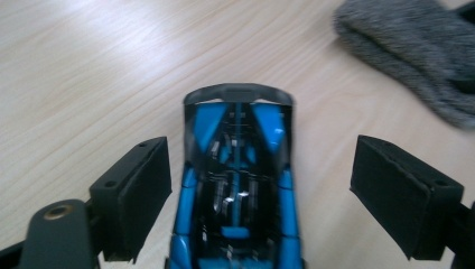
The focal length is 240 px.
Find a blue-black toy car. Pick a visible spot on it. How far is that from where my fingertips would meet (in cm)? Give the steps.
Where the fingertips would meet: at (258, 150), depth ≈ 11.4 cm
Blue-black toy car: at (236, 226), depth ≈ 11.5 cm
Forward = object depth - fingertip depth = 11.5 - 11.4 = 0.1 cm
Right of the fingertips ≈ -1.0 cm
Down from the fingertips ≈ 3.6 cm
Distance = √(forward² + right² + down²) = √(0.1² + (-1.0)² + 3.6²) = 3.7 cm
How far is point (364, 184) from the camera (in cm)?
8.2
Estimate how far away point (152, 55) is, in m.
0.215
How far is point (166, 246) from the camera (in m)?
0.138
